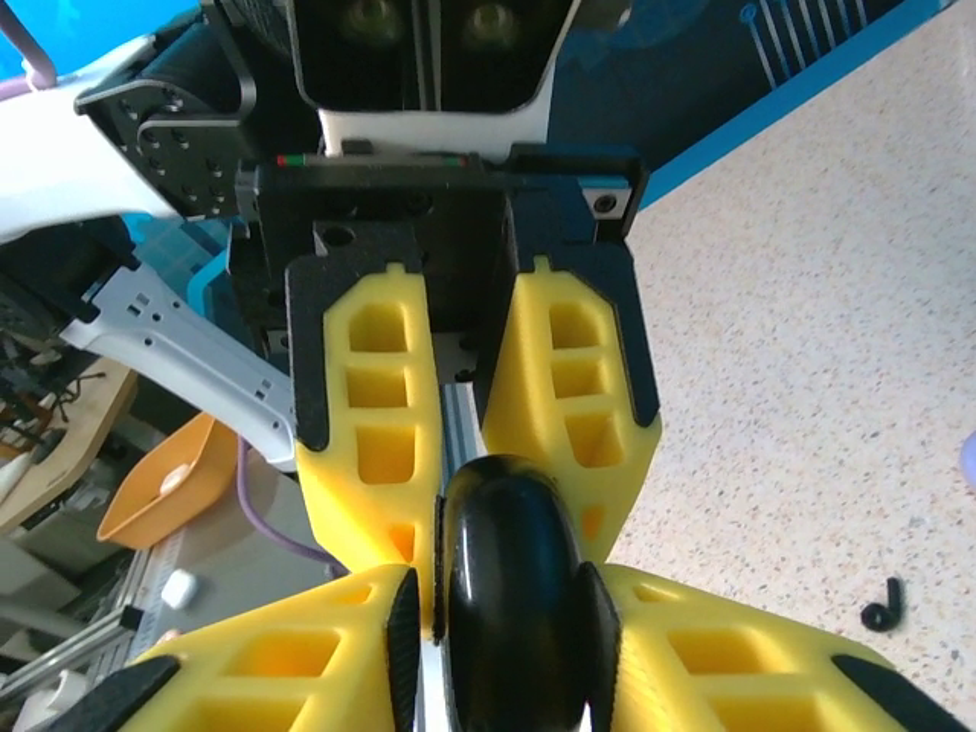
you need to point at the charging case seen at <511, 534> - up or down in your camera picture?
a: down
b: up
b
